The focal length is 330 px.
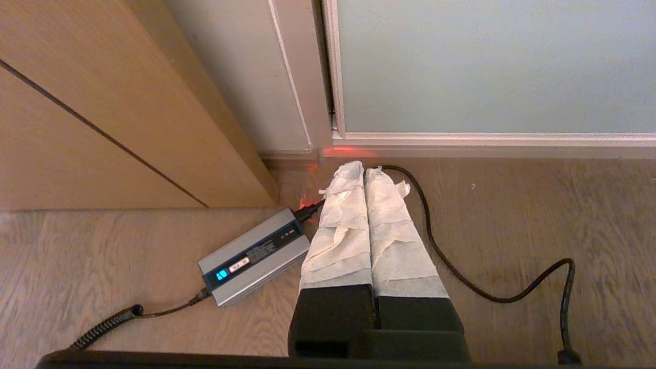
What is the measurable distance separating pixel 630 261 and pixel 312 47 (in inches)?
27.83

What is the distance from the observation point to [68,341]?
2.015ft

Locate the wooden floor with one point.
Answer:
(512, 231)

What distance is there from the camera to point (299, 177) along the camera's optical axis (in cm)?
71.4

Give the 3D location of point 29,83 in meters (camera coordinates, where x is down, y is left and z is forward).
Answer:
(-0.100, 0.281, 0.315)

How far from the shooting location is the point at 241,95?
0.508 m

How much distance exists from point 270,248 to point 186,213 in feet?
0.694

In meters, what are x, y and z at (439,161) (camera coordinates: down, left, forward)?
(-0.058, -0.242, 0.721)

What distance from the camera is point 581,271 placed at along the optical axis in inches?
24.83

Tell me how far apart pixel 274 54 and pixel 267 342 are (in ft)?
1.587

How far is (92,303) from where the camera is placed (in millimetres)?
636

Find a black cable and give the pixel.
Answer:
(461, 277)

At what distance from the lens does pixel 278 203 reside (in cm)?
68.0

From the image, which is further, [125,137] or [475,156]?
[475,156]

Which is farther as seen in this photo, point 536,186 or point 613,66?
point 536,186

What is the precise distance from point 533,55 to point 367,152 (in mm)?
344

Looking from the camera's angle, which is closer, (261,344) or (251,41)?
(251,41)

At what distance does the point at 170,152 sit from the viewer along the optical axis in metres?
0.442

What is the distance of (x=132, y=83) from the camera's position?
12.30 inches
